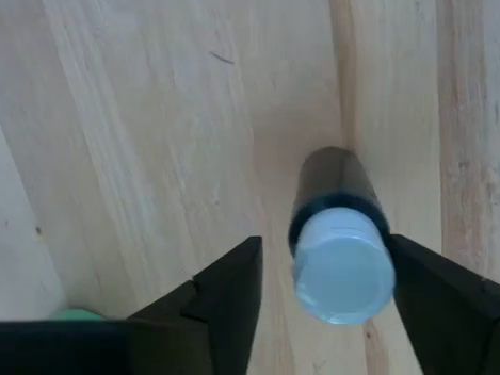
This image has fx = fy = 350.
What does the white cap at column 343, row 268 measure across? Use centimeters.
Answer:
2.4
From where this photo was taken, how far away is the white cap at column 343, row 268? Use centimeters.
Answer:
8.6
